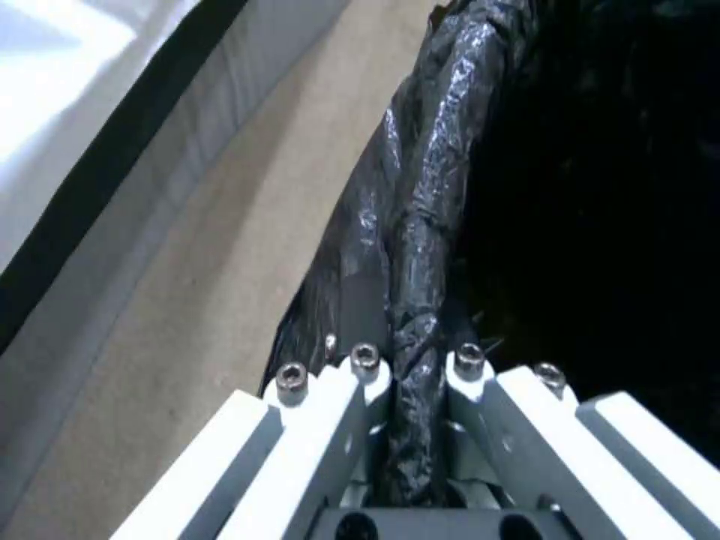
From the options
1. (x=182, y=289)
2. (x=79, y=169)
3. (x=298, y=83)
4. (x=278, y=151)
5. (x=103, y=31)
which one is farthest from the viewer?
(x=298, y=83)

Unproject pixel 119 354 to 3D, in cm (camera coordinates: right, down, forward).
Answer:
(-33.5, 8.9, 50.2)

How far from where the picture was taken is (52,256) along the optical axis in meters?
0.35

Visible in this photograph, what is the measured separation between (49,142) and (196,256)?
33.7 centimetres

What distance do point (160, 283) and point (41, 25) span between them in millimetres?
352

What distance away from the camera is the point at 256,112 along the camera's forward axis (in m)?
0.77

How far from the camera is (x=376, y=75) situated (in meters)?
0.83

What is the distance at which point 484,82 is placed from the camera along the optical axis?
11.9 cm

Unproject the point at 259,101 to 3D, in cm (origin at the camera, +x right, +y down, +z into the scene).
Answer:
(-21.8, -26.9, 77.9)

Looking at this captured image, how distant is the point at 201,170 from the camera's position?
2.198 feet

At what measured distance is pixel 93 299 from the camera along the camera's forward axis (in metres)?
0.48

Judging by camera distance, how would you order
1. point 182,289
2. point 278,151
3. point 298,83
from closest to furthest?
point 182,289, point 278,151, point 298,83

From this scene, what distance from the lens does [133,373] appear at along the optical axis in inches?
19.20

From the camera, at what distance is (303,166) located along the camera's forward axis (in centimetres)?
69.5

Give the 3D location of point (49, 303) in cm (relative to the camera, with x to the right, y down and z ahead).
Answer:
(-37.1, 3.1, 42.9)

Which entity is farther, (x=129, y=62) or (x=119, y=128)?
(x=119, y=128)

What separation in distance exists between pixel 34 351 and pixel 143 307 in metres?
0.14

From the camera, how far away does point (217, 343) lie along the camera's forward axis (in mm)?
517

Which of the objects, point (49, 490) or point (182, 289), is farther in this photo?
point (182, 289)

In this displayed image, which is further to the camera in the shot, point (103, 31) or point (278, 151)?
point (278, 151)

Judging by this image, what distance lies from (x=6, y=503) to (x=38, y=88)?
1.280 feet

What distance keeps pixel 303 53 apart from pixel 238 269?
49.0 centimetres

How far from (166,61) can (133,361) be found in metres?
0.30
